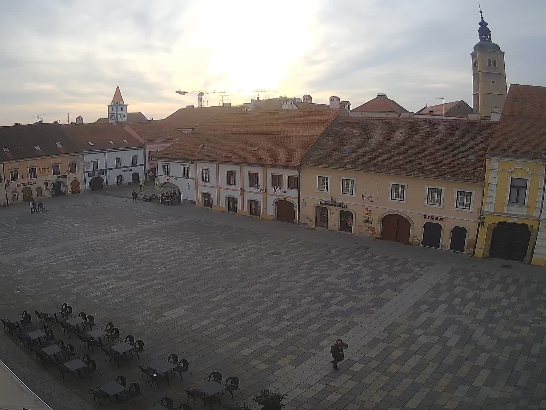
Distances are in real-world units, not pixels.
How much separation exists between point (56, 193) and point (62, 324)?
39509 millimetres

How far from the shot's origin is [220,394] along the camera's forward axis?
15.5 m

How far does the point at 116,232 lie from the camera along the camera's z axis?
37.3m

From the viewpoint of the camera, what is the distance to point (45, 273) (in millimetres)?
28071

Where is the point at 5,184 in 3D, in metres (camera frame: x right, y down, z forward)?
(-28.37, -2.20, 50.30)

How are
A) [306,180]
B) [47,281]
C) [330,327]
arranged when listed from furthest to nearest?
1. [306,180]
2. [47,281]
3. [330,327]

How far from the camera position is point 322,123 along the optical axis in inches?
1575

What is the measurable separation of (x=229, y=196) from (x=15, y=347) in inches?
1013

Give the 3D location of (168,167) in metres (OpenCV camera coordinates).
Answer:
(-10.82, -3.85, 48.82)

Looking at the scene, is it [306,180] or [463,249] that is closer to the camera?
[463,249]

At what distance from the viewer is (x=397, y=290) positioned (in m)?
24.2

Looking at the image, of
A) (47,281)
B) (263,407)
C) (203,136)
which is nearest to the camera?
(263,407)

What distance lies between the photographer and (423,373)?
16.5 metres

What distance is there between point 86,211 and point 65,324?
1103 inches

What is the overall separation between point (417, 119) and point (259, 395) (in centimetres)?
2691

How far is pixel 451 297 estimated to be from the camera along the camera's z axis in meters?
23.1

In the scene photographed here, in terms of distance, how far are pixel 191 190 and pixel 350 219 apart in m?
18.8

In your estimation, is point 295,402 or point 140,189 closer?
point 295,402

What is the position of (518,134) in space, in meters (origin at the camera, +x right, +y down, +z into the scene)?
(14.89, -4.29, 27.91)

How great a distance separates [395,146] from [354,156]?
3.06 m

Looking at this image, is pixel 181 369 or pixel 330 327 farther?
pixel 330 327

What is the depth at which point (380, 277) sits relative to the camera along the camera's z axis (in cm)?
2607

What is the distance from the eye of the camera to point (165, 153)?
48075 mm
